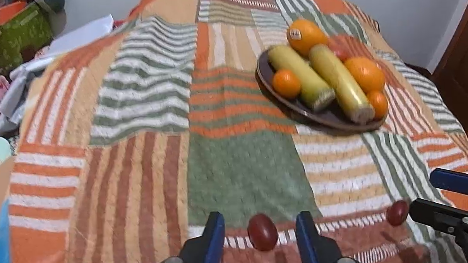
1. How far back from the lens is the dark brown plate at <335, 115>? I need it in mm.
285 mm.
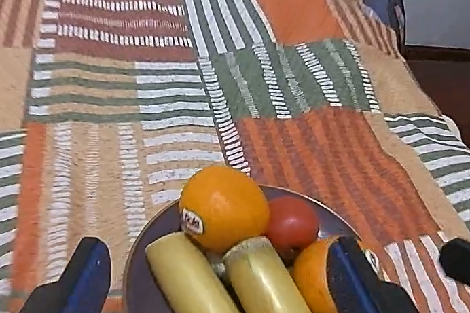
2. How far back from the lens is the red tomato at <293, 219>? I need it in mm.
298 mm.
